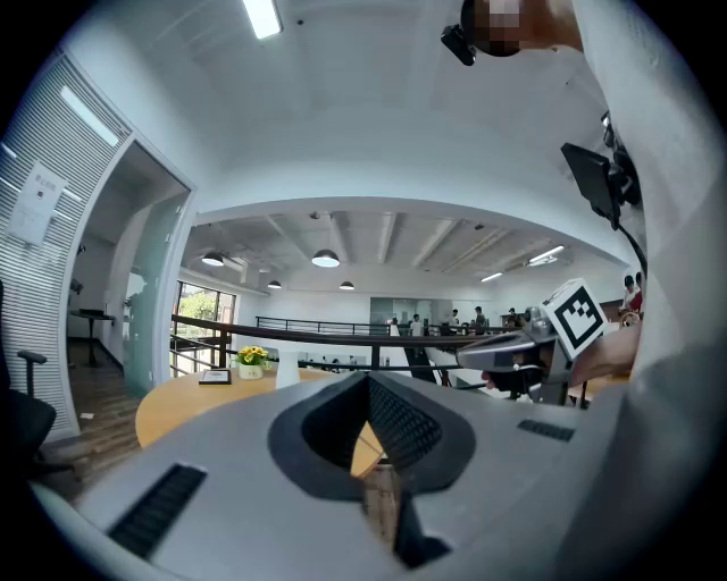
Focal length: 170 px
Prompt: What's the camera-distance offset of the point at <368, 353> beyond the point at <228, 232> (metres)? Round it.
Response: 2.1 m

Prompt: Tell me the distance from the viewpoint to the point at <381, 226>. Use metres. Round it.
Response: 4.2 m

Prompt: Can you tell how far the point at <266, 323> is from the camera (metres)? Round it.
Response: 6.0 m

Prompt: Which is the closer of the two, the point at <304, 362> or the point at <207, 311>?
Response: The point at <304, 362>

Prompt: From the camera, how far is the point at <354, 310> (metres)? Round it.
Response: 6.0 m

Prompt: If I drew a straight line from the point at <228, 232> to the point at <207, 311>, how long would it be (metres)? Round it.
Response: 2.6 m

